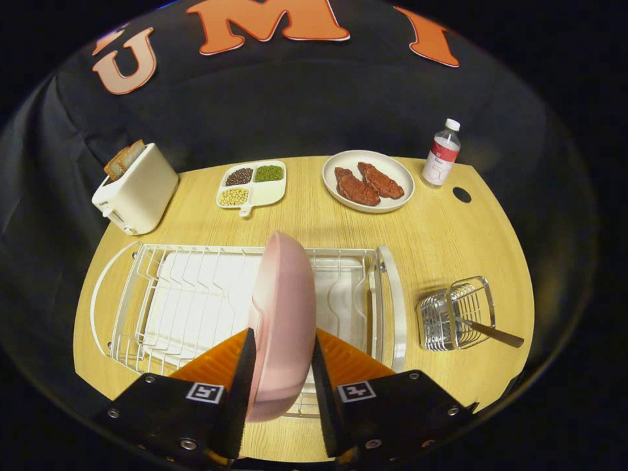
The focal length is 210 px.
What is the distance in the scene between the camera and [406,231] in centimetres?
36.8

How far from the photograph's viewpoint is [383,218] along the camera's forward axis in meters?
0.386

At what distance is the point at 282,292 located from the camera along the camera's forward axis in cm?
10.8

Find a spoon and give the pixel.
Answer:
[494,334]

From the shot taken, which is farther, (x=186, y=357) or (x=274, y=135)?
(x=274, y=135)

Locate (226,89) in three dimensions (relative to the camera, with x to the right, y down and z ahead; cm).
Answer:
(-19.6, -42.4, 37.8)

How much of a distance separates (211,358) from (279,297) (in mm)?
56

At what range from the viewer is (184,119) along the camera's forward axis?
441mm

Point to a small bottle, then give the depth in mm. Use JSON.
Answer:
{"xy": [440, 154], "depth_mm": 349}

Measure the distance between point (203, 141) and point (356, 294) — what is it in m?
0.618

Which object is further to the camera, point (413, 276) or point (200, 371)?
point (413, 276)

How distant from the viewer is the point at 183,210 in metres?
0.426

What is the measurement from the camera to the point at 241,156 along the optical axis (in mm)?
587

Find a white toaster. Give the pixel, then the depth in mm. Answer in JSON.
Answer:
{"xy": [137, 190], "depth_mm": 315}

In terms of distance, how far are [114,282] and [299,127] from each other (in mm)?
632

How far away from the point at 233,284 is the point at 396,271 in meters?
0.234

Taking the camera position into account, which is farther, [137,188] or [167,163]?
[167,163]

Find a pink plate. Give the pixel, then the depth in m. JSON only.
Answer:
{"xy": [282, 314], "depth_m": 0.100}

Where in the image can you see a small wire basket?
[458,313]

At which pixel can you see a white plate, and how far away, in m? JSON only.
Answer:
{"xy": [368, 181], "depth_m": 0.422}

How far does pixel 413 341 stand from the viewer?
25.6 centimetres

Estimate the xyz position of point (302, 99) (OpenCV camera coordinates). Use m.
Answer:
(-0.011, -0.380, 0.422)

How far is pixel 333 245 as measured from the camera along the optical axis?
0.356 meters
